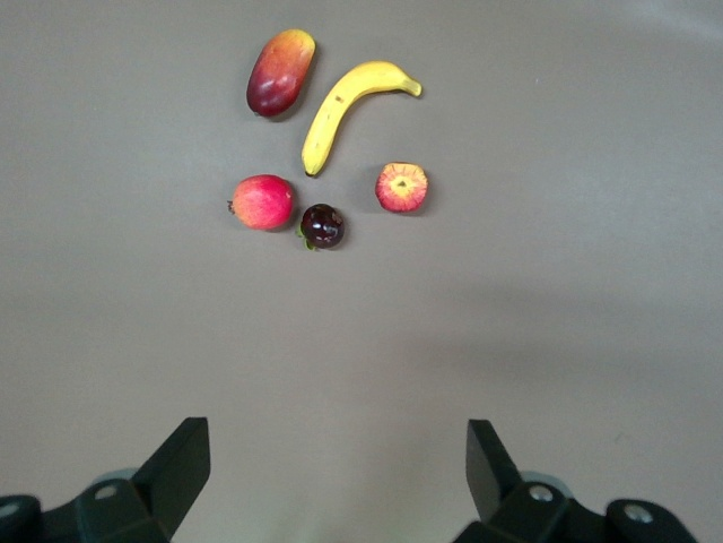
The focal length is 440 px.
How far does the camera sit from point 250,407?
67.4cm

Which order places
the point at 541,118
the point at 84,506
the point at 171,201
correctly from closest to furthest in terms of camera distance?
the point at 84,506 → the point at 541,118 → the point at 171,201

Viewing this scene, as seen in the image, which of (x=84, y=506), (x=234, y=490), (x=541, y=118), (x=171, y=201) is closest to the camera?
(x=84, y=506)

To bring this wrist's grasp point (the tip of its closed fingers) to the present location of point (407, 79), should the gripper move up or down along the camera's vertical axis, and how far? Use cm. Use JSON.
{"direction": "up", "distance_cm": 32.3}

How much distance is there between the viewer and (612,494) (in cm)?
65.6

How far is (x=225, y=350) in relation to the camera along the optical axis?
665mm

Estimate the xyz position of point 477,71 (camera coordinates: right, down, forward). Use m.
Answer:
(0.154, -0.280, 0.597)

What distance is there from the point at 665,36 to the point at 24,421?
3.617 ft

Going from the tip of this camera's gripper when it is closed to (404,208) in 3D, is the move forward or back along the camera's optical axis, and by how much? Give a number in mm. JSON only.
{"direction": "forward", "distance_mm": 402}

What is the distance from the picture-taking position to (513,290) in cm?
62.9

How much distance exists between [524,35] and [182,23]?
0.475m

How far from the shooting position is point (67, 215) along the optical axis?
2.139 ft

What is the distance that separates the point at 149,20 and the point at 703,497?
1.062 meters

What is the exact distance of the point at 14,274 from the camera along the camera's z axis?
66.7 cm

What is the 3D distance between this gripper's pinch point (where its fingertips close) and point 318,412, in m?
0.528

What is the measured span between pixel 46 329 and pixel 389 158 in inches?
23.13

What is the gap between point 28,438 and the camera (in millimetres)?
699

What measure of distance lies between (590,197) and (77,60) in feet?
2.478

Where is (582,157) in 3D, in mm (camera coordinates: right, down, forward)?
(301, -164, 603)

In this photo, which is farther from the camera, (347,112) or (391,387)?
(391,387)

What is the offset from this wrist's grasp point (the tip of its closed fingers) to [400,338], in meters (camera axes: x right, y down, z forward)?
(0.062, 0.030, 0.482)

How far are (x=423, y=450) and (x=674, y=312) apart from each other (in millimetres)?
416

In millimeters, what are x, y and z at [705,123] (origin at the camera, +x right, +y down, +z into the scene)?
(461, -207, 589)

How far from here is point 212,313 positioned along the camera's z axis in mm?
659

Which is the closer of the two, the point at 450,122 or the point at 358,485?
the point at 450,122

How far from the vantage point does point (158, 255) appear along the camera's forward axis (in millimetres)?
652

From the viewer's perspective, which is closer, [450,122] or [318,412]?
[450,122]
